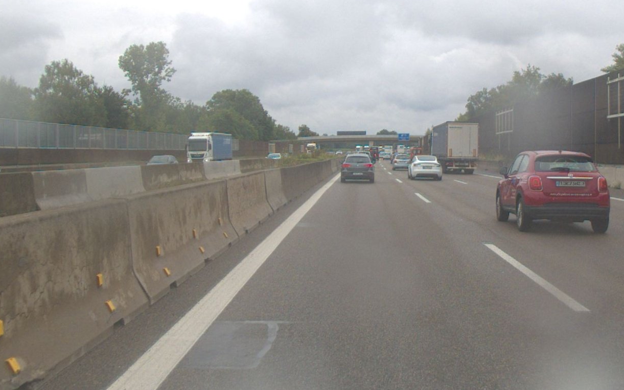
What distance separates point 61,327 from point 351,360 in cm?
205

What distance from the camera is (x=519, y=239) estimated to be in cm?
1409

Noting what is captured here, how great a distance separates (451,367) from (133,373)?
2184mm

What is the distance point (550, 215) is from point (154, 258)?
8.36 m

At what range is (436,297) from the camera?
8.54 m

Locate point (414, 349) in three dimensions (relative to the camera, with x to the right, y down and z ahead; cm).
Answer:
(78, 113, 634)

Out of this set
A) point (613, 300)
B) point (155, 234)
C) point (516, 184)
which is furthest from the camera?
point (516, 184)

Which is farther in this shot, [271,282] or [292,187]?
[292,187]

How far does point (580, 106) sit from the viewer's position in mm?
54453

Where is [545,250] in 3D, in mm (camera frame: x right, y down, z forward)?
(3627, 830, 12661)

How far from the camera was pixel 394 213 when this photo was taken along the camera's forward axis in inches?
783

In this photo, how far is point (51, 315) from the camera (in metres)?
5.98

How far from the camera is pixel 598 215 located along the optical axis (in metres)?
14.6

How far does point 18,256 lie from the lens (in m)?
5.52

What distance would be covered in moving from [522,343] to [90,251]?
351cm

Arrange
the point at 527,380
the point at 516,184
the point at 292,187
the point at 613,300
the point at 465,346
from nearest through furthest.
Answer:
the point at 527,380, the point at 465,346, the point at 613,300, the point at 516,184, the point at 292,187

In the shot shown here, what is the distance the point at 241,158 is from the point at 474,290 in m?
46.6

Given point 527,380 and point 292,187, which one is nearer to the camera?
point 527,380

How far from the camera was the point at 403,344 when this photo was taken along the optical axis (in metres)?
6.50

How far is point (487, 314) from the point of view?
25.3ft

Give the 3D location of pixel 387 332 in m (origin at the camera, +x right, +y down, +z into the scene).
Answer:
(0.63, 1.10, 6.93)

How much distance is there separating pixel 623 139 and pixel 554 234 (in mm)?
33702

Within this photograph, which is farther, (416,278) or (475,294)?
(416,278)
